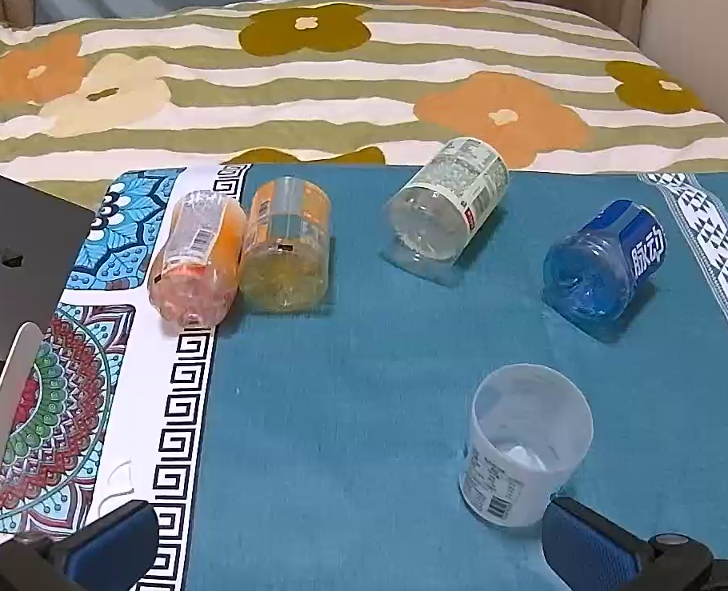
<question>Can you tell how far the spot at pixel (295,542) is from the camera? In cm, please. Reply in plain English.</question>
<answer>Maybe 30.1 centimetres.</answer>
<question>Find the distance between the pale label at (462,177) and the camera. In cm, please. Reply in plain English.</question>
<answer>About 42.1 centimetres.</answer>
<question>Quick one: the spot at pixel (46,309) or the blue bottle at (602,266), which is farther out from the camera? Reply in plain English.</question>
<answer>the spot at pixel (46,309)</answer>
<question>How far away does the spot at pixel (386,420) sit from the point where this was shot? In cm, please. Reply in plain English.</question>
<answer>Roughly 35.6 centimetres from the viewpoint.</answer>
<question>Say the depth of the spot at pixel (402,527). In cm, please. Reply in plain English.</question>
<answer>It's roughly 30.8 centimetres from the lens.</answer>
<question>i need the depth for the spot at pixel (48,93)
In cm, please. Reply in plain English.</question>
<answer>103.8 centimetres.</answer>
